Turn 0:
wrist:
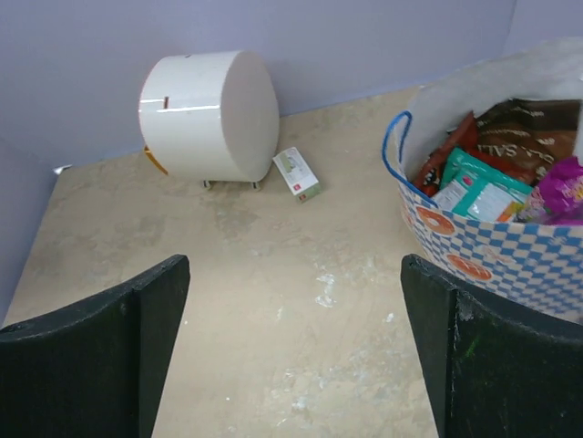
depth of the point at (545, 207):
45.5 cm
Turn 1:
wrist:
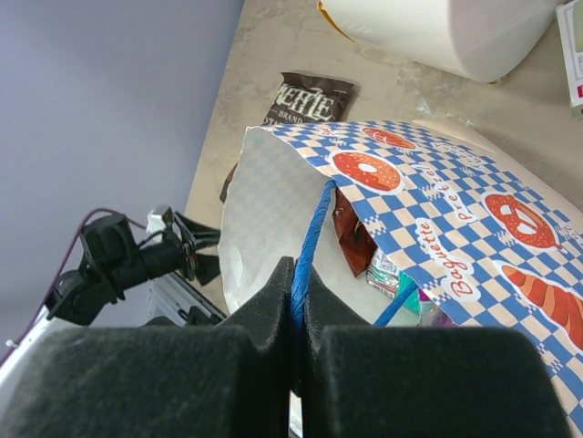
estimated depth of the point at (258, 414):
5.3 cm
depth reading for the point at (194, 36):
80.7 cm
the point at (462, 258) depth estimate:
20.4 cm
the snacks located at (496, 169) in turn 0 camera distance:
55.3 cm
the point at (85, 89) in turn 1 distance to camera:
69.9 cm
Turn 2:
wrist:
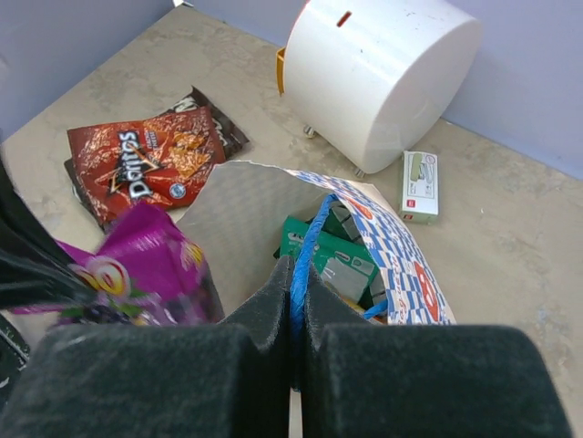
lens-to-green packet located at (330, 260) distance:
46.3 cm
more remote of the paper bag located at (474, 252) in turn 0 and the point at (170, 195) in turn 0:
the point at (170, 195) in turn 0
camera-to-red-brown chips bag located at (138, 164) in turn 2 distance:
58.2 cm
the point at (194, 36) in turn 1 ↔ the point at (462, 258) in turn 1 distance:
81.9 cm
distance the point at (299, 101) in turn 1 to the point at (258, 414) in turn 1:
61.1 cm
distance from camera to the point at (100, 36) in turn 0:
69.2 cm
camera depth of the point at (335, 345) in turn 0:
57.7 cm
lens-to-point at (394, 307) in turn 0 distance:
57.8 cm
